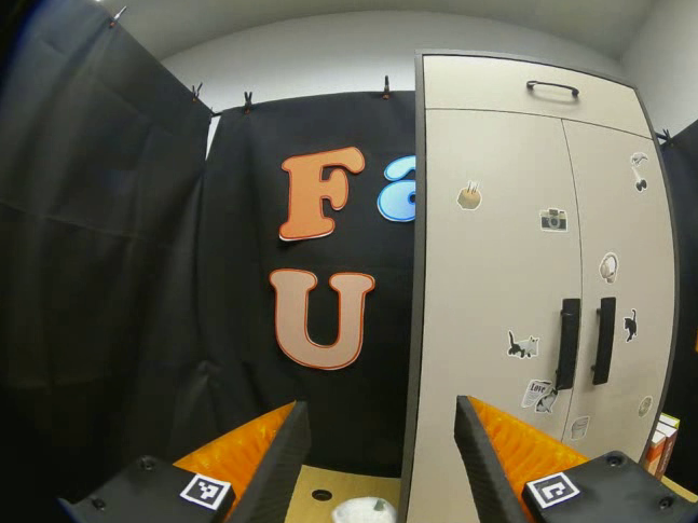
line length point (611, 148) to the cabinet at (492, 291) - 35.1 cm.
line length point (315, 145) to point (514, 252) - 91.2 cm.
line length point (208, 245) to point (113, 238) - 46.5 cm.
